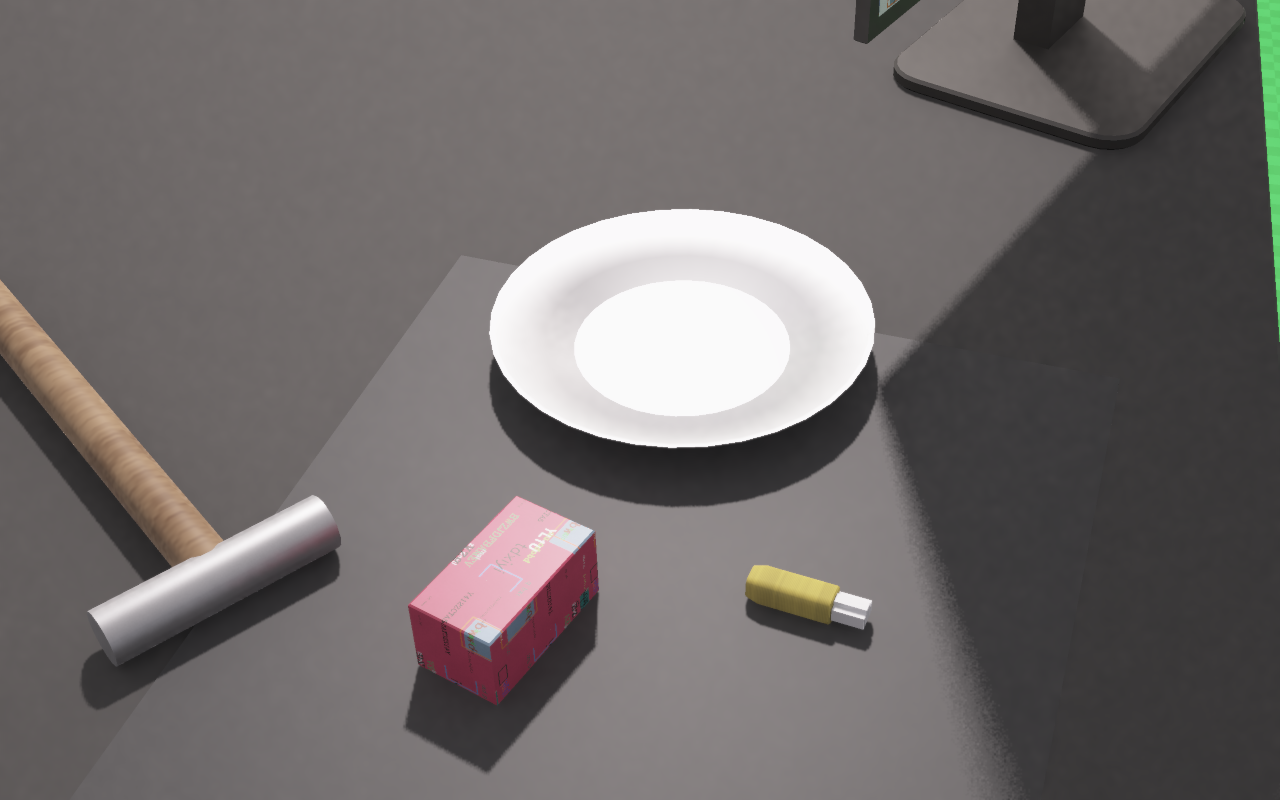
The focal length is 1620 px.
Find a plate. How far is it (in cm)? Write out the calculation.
Pixel: (682, 328)
Edge pixels: (490, 328), (874, 328)
Size in the image = 874 - 490 = 384 px
True size ≈ 19.7 cm
Depth = focal length × true size / size in the image = 1620 × 19.7 / 384 = 83.1 cm
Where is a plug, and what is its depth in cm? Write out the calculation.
Pixel: (806, 597)
Edge pixels: (746, 580), (868, 615)
Size in the image = √((868 - 746)² + (615 - 580)²) = 127 px
True size ≈ 5.5 cm
Depth = focal length × true size / size in the image = 1620 × 5.5 / 127 = 70.2 cm
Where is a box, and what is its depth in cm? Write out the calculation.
Pixel: (505, 599)
Edge pixels: (436, 673), (570, 521)
Size in the image = √((570 - 436)² + (673 - 521)²) = 203 px
True size ≈ 8.6 cm
Depth = focal length × true size / size in the image = 1620 × 8.6 / 203 = 68.6 cm
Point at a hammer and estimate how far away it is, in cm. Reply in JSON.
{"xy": [157, 508], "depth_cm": 73.7}
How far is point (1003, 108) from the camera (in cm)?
101.2
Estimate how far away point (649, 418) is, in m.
0.802
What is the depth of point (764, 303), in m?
0.875
